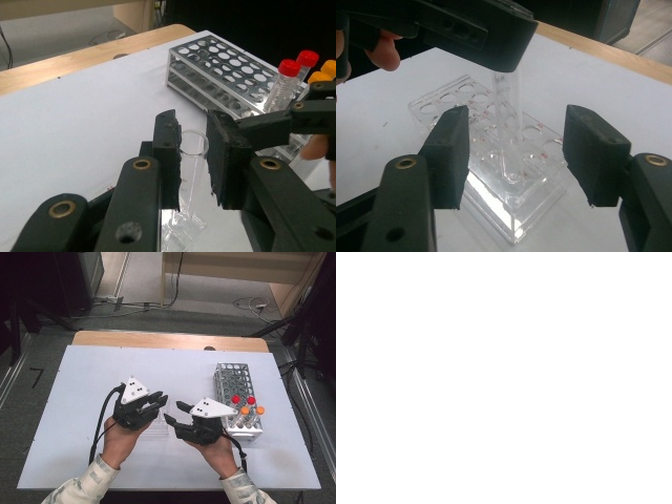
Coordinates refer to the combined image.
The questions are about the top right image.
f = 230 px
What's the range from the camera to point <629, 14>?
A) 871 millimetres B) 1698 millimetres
B)
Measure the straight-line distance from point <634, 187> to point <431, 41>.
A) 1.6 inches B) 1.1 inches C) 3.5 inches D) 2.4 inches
C)
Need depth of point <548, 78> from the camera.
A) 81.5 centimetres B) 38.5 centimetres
B)
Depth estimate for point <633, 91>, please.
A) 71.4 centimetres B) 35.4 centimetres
B)
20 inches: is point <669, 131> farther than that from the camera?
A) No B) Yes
A)
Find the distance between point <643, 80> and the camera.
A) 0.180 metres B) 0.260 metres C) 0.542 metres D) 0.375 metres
D)
